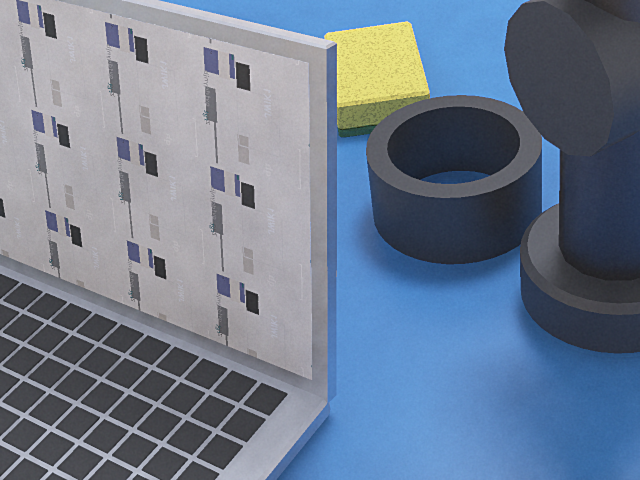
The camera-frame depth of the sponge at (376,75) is 790 millimetres.
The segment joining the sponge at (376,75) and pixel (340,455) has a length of 301 millimetres.
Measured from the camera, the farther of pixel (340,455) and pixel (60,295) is pixel (60,295).
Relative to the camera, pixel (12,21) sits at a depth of 604 millimetres.
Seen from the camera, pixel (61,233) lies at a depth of 656 millimetres.
